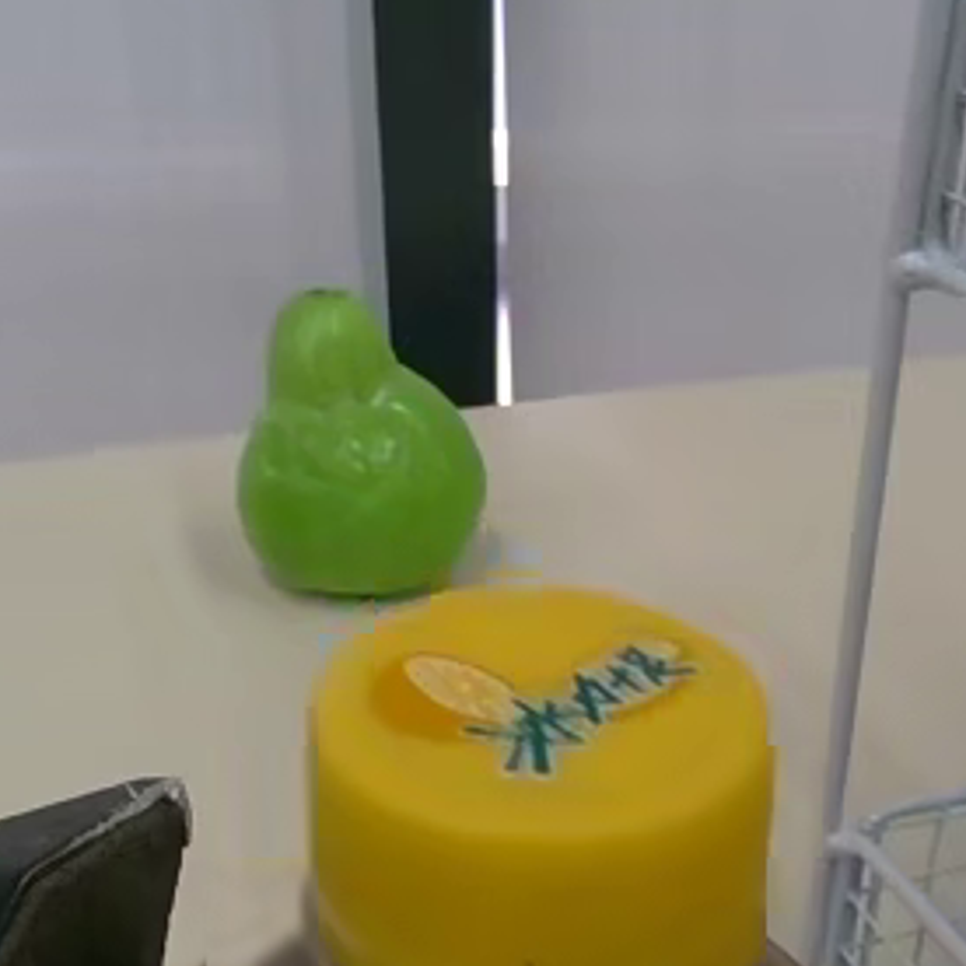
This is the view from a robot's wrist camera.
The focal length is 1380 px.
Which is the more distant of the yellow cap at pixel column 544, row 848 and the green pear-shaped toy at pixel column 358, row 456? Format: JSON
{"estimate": "green pear-shaped toy"}

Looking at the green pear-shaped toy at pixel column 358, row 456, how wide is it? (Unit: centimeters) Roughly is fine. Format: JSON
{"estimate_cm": 7}

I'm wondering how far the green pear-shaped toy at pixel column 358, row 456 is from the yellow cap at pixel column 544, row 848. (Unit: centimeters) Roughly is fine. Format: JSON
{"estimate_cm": 34}

